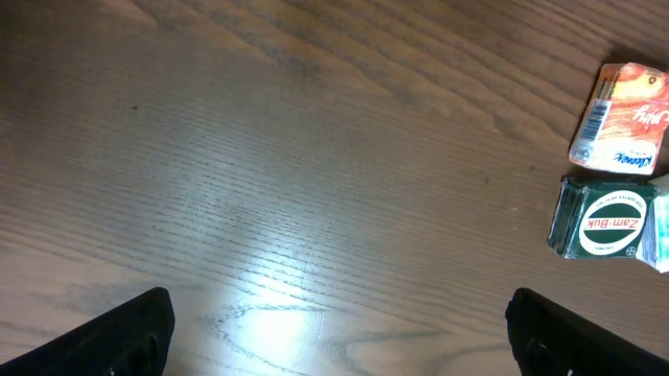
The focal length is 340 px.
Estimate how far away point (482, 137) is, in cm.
25.9
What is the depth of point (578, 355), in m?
0.068
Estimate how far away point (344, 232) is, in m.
0.272
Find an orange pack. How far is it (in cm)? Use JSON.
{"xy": [625, 115], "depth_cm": 23.4}
